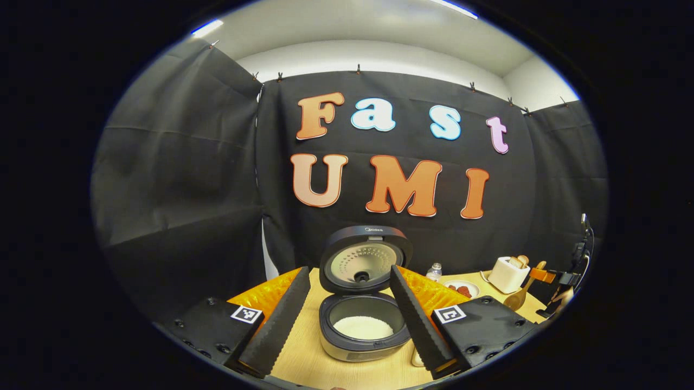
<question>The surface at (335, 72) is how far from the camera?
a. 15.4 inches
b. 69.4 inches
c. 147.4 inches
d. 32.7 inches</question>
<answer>d</answer>
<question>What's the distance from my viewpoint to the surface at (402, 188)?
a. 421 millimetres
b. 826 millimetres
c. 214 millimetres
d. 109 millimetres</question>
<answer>b</answer>
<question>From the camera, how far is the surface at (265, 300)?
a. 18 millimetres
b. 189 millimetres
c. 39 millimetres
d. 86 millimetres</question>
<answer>d</answer>
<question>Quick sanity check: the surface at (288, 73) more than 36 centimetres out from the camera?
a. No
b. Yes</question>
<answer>b</answer>
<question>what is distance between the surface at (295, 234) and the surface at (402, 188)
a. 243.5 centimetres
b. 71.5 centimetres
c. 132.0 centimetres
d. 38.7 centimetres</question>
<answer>b</answer>
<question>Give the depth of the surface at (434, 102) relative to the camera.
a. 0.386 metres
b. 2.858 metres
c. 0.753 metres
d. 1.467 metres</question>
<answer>c</answer>
